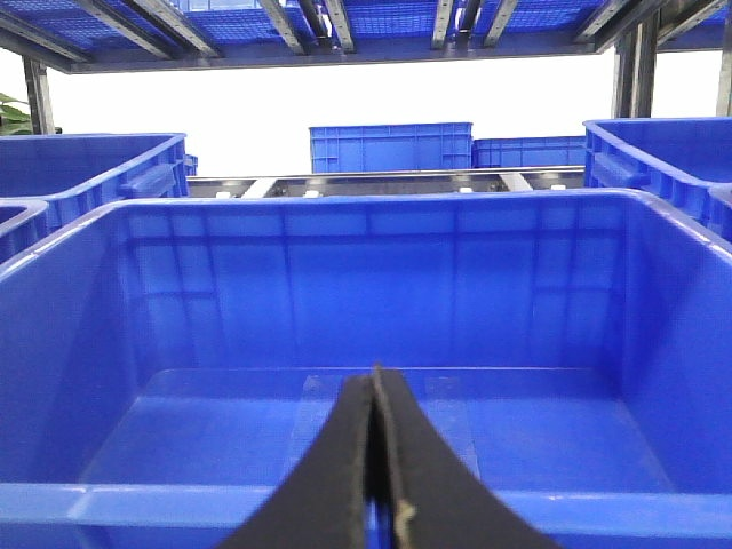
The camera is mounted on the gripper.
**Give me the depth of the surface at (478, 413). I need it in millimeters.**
448 millimeters.

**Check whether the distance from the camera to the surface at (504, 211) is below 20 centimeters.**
No.

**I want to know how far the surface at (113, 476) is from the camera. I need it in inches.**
16 inches.

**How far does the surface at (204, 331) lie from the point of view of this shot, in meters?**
0.50 meters.

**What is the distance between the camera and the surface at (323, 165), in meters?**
1.53 meters.

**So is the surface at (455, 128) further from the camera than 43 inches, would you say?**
Yes.

